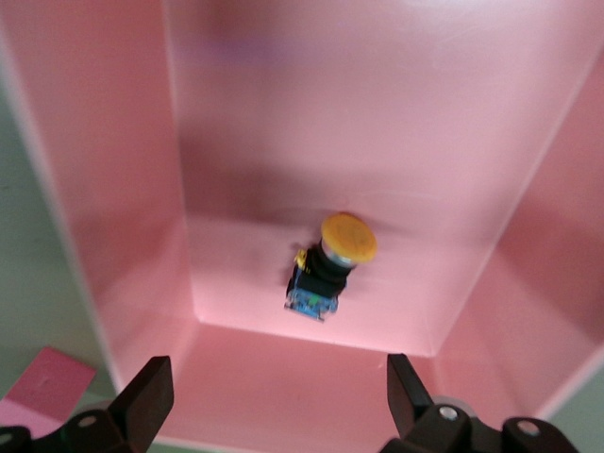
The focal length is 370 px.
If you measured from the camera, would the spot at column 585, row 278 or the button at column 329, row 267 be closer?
the spot at column 585, row 278
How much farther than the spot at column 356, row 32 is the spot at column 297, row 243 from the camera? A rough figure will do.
approx. 3 inches
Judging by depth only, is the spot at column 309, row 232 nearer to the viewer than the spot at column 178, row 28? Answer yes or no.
no
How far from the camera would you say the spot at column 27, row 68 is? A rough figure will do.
approx. 5 inches
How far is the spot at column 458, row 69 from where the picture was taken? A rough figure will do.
approx. 7 inches
